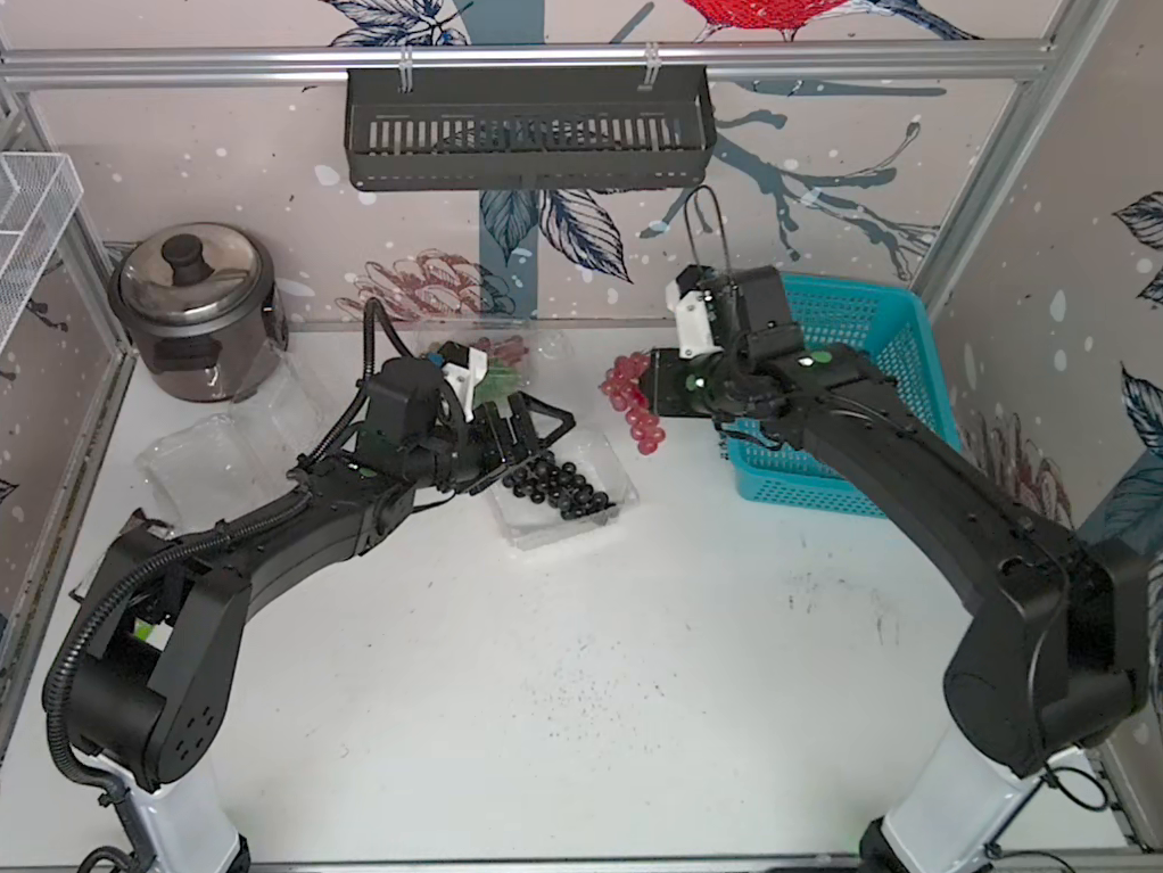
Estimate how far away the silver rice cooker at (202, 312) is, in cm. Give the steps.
Real size ≈ 18.9 cm
Endpoints: (127, 332), (278, 291)
Apparent size = sqrt((278 - 127)^2 + (332 - 291)^2) = 156 px
Focal length ≈ 830 px
Distance from the camera = focal length * real size / apparent size = 830 * 18.9 / 156 = 100.6 cm
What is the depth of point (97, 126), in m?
1.03
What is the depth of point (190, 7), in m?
0.92
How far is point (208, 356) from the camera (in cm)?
103.3
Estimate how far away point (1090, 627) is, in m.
0.51
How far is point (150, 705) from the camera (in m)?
0.48
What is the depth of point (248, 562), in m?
0.53
